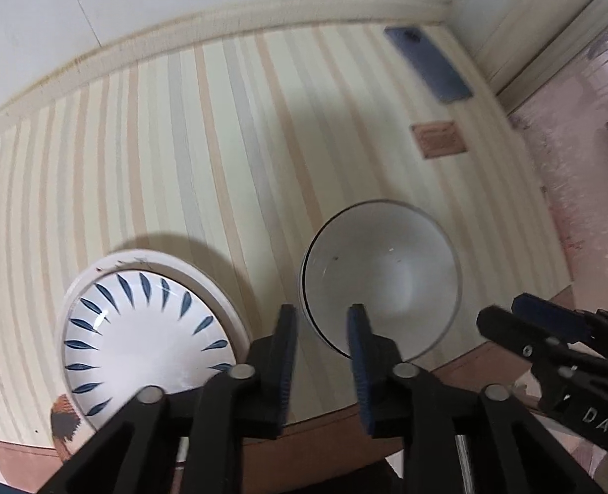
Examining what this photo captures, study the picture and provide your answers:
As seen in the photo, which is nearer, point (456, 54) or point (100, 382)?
point (100, 382)

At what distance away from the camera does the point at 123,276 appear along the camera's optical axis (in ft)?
0.77

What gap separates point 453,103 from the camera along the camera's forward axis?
0.35 metres

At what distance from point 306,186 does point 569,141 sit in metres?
0.45

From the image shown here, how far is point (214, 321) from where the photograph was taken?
239mm

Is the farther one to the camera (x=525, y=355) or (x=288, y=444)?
(x=288, y=444)

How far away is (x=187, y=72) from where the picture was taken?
12.61 inches

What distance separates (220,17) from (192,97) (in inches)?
4.79

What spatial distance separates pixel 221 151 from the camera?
0.30 m

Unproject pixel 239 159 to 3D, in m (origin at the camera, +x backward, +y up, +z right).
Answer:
(-0.306, 0.092, -0.069)

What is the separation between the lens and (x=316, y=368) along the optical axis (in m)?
0.28

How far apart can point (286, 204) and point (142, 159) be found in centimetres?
17.2

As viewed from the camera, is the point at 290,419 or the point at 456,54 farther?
the point at 456,54

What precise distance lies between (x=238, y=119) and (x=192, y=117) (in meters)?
0.06

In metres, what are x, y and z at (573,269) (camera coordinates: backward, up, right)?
(-0.386, -0.048, 0.485)

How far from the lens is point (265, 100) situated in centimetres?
32.2

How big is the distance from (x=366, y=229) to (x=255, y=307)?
0.421 feet

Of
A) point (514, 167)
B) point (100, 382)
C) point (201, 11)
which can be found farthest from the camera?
point (514, 167)

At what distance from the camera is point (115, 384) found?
0.760 ft

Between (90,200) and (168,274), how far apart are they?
153mm

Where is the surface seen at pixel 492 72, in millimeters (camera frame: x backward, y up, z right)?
(-379, 295, 318)

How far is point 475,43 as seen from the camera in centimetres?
37.7

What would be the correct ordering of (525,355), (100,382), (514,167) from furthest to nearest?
(514,167)
(100,382)
(525,355)
